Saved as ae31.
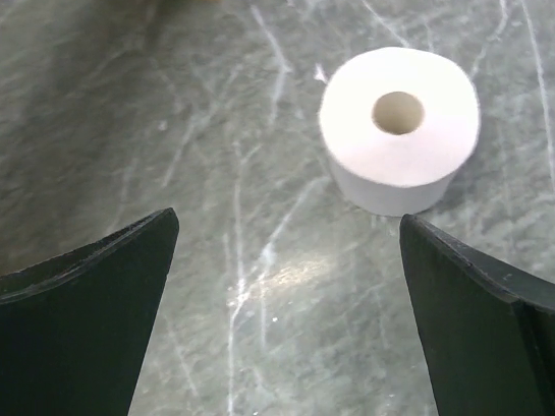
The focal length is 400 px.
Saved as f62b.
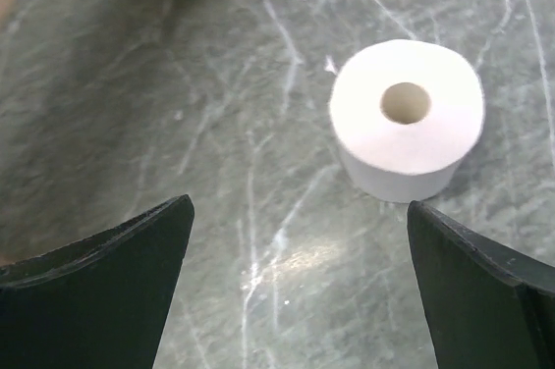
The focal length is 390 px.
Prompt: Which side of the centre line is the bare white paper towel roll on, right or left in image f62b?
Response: Right.

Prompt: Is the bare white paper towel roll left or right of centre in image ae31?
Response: Right.

